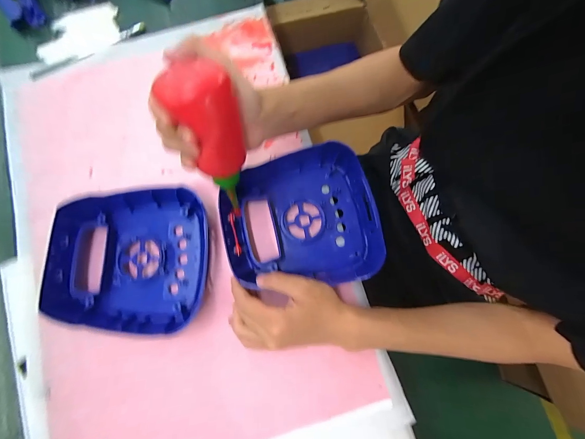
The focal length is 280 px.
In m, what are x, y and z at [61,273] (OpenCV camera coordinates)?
(-0.265, 0.061, 0.325)

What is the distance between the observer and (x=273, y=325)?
10.58 inches

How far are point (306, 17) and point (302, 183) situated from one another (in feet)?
2.835

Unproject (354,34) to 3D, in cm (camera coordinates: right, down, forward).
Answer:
(22.6, -67.9, 103.9)

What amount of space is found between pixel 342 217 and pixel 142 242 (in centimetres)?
25.0

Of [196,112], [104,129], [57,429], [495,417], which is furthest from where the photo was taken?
[495,417]

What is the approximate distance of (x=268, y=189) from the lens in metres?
0.365

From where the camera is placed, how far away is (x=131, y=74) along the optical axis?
0.402 m

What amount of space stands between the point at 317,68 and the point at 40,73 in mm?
904

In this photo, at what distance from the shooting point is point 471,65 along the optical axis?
271 mm

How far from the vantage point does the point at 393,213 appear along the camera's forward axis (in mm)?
569

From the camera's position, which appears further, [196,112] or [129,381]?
[129,381]

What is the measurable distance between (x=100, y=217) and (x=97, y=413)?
225mm

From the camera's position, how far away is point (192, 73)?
223 mm

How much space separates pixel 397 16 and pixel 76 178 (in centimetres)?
109.1

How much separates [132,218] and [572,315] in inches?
18.88

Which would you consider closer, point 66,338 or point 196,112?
point 196,112

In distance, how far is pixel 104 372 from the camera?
34.0 cm

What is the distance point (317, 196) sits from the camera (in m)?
0.369

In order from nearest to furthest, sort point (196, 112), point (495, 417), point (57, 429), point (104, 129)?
1. point (196, 112)
2. point (57, 429)
3. point (104, 129)
4. point (495, 417)

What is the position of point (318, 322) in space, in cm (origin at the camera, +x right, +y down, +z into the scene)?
(2.6, 10.1, 27.9)

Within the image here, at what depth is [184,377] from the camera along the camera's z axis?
34.3 centimetres
